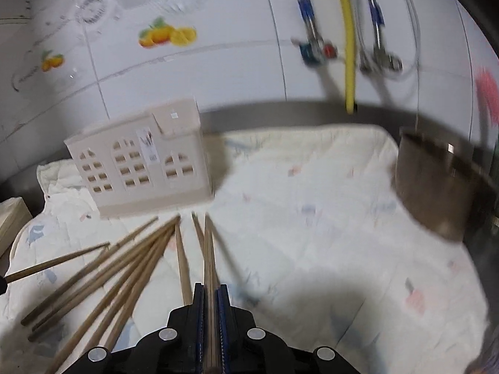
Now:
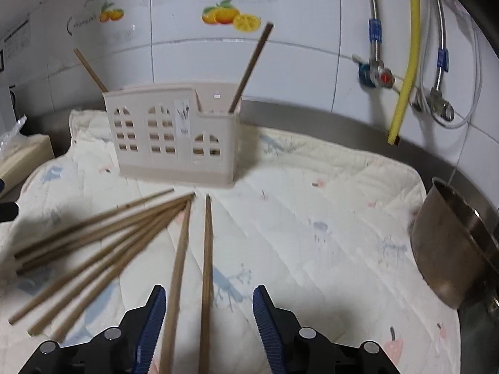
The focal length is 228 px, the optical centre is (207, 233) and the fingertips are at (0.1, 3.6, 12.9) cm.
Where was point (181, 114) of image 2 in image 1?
[146, 142]
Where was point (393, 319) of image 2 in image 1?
[405, 273]
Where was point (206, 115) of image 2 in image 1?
[169, 136]
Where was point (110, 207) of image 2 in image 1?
[101, 251]
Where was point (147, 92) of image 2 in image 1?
[106, 130]
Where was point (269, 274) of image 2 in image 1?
[275, 270]
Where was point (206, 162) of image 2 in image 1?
[181, 181]
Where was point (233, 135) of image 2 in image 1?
[200, 148]
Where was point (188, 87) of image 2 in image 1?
[145, 114]
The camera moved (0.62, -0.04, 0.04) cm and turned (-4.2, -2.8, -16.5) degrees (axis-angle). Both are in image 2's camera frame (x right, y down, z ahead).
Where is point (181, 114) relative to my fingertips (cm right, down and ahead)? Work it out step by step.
In image 1: (146, 142)
Lens distortion: too large to triangulate
Estimated depth ≈ 25.3 cm
Right of the camera ≈ -3.2 cm
Down from the camera ≈ -14.7 cm
Offset = (right, down, depth) - fingertips = (-3.2, -14.7, 25.3) - (0.1, 3.6, 12.9) = (-3.3, -18.3, 12.4) cm
Between the fingers? no
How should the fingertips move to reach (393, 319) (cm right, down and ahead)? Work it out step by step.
In image 1: (405, 273)
Lens distortion: too large to triangulate
Estimated depth ≈ 15.4 cm
Right of the camera ≈ 18.1 cm
Down from the camera ≈ 8.3 cm
Offset = (right, down, depth) - fingertips = (18.1, 8.3, 15.4) - (0.1, 3.6, 12.9) = (18.0, 4.7, 2.5) cm
Between the fingers? no
